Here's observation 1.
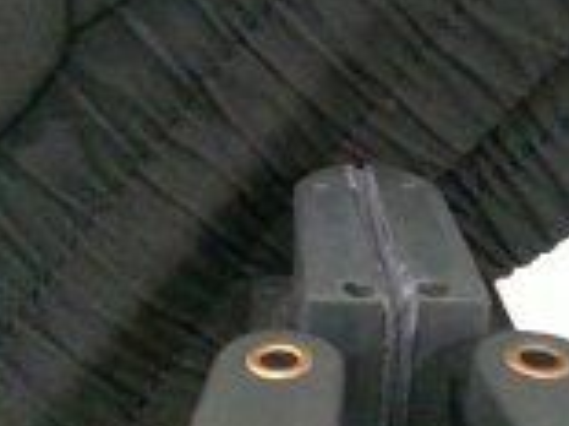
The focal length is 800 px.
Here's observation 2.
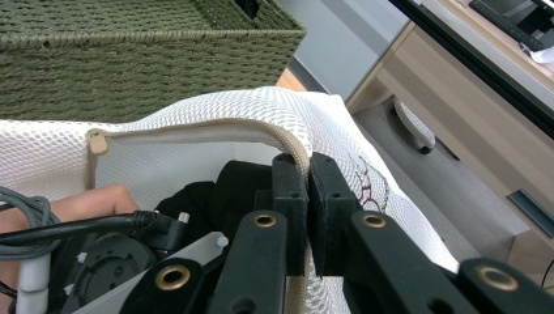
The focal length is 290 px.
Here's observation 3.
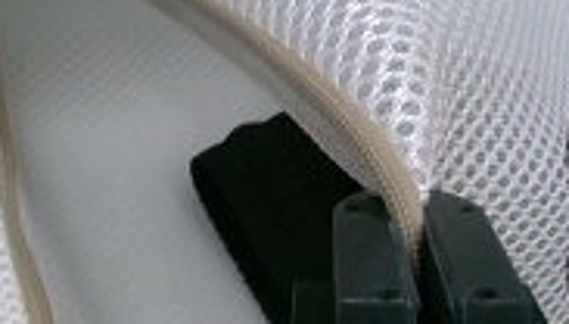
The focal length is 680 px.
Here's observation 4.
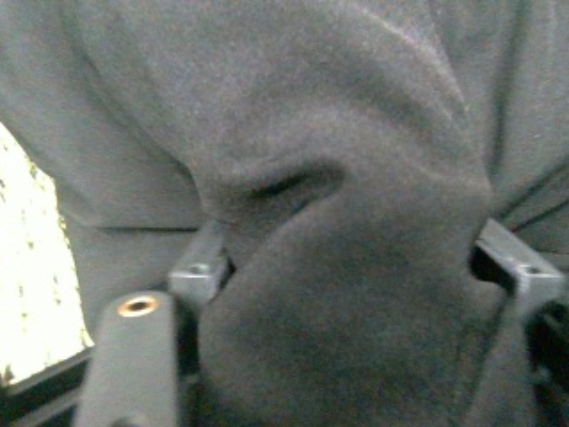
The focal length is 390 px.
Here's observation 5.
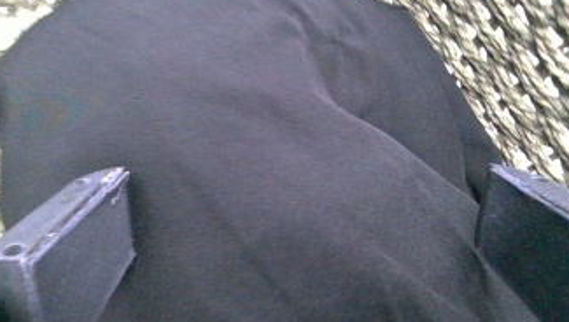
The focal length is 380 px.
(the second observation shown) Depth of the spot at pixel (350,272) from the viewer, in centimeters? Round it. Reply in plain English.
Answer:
Relative to the camera, the spot at pixel (350,272) sits at a depth of 7 cm.
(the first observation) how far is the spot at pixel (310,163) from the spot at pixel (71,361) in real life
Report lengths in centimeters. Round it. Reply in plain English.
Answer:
The 3D distance between the spot at pixel (71,361) and the spot at pixel (310,163) comes to 5 cm.
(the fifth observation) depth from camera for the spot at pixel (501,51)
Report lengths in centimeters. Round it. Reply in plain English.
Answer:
The distance from the camera to the spot at pixel (501,51) is 14 cm.
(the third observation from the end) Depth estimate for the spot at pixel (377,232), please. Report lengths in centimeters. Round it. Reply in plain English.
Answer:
Looking through the camera, the spot at pixel (377,232) is about 10 cm away.
